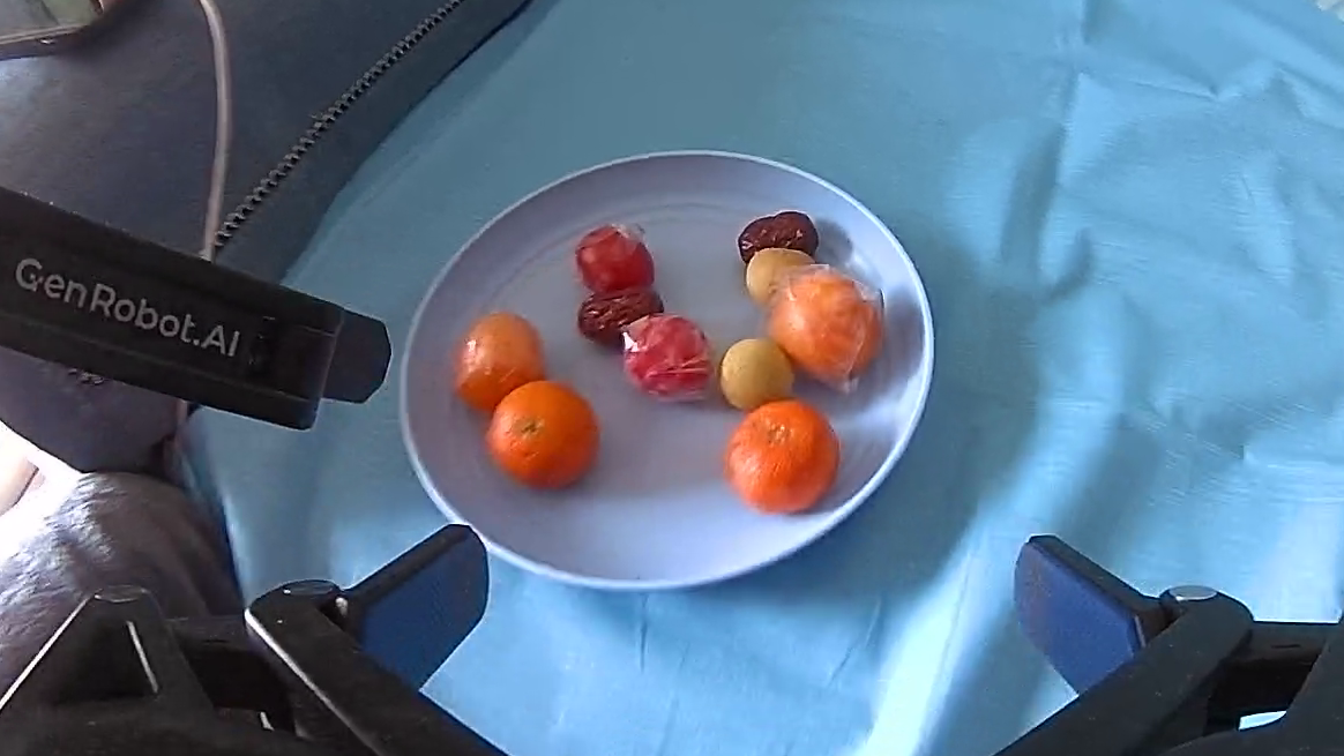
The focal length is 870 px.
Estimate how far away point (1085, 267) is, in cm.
34.5
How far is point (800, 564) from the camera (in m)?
0.278
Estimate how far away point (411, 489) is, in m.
0.305
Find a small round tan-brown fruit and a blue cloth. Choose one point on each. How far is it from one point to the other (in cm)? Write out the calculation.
Small round tan-brown fruit: pixel (756, 373), depth: about 30.3 cm
Blue cloth: pixel (1294, 316), depth: about 31.7 cm
Difference in the image plane: about 23.0 cm
Depth difference = 31.7 - 30.3 = 1.4 cm
Distance = sqrt(difference in the image plane^2 + depth difference^2) = sqrt(23.0^2 + 1.4^2) = 23.0 cm
